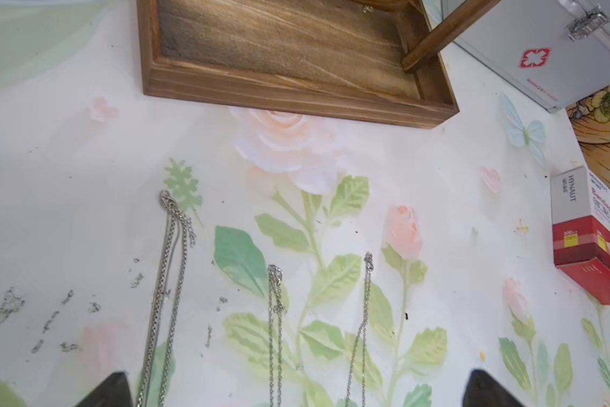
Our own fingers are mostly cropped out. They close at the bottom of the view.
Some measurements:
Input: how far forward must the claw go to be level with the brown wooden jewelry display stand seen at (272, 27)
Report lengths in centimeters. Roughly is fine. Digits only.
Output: 29
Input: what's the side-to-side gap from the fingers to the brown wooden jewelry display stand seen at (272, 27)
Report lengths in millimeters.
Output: left 27
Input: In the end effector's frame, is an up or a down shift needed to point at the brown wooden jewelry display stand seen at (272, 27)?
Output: up
